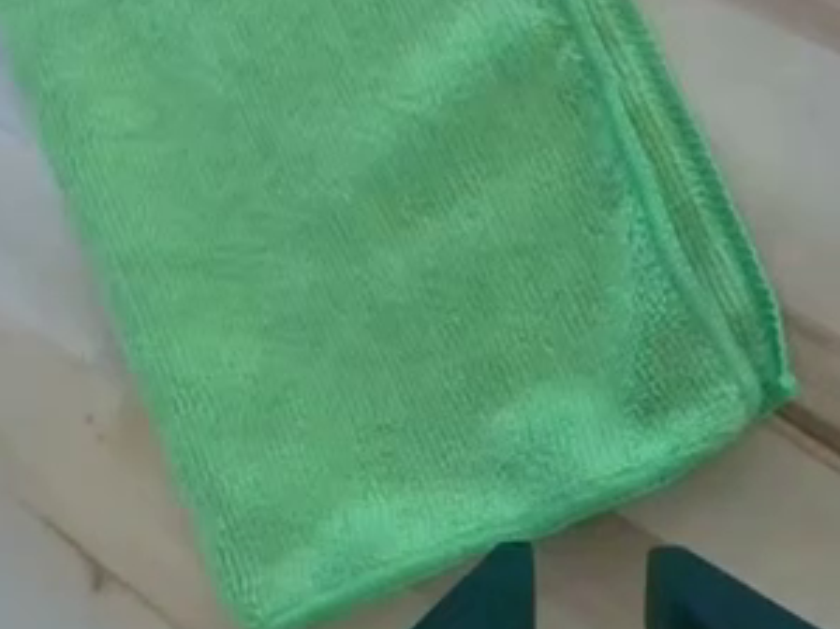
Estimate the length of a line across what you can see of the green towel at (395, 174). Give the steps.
Actual span ≈ 15.6 cm
Endpoints: (105, 288), (665, 69)
Apparent span = √((665 − 105)² + (288 − 69)²) = 601 px
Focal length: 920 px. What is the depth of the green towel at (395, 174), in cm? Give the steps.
Depth = focal length × actual span ÷ apparent span = 920 × 15.6 ÷ 601 = 23.9 cm
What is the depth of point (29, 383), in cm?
25.3
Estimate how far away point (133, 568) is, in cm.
24.5
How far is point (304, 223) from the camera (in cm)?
23.0
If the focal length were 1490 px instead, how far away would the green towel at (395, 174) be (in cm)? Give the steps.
Depth = focal length × actual span ÷ apparent span = 1490 × 15.6 ÷ 601 = 38.7 cm
